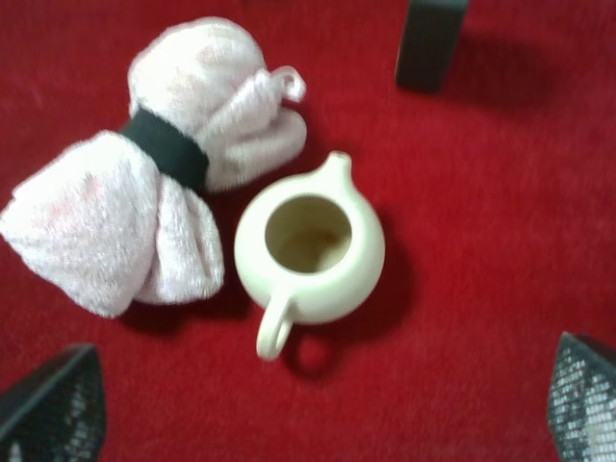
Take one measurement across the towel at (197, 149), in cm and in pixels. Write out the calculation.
Physical span ~ 16.9 cm
Opposite edges: (66, 293), (270, 71)
Span in pixels = sqrt((270 - 66)**2 + (293 - 71)**2) = 301 px
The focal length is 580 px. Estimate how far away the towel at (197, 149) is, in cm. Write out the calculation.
Distance from the camera = focal length * physical span / span in pixels = 580 * 16.9 / 301 = 32.6 cm
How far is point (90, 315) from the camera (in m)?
0.363
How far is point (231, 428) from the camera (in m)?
0.336
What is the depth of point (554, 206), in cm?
37.8
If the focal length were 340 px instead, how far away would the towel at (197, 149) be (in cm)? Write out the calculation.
Distance from the camera = focal length * physical span / span in pixels = 340 * 16.9 / 301 = 19.1 cm
